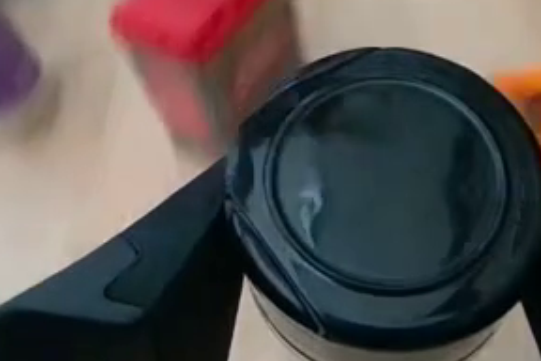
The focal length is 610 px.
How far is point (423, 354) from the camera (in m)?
0.074
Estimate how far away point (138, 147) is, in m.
0.285
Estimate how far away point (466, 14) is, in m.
0.312
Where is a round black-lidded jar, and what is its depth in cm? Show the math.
Position in the image: (391, 177)
Edge pixels: (266, 104), (492, 330)
Size in pixels = sqrt((492 - 266)^2 + (330 - 104)^2) = 320 px
Actual size ≈ 4.2 cm
Distance from the camera = focal length * actual size / size in pixels = 610 * 4.2 / 320 = 8.0 cm
